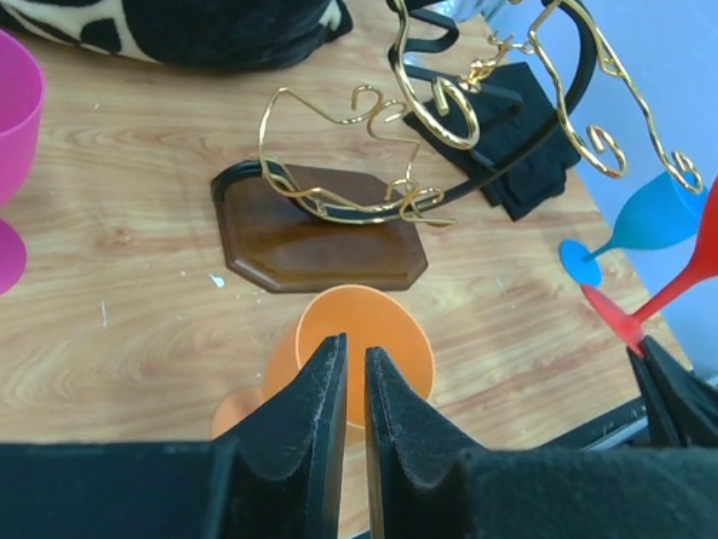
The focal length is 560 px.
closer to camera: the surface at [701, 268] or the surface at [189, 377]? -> The surface at [701, 268].
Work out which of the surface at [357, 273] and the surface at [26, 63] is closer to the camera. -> The surface at [26, 63].
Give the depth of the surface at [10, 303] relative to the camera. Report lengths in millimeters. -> 374mm.
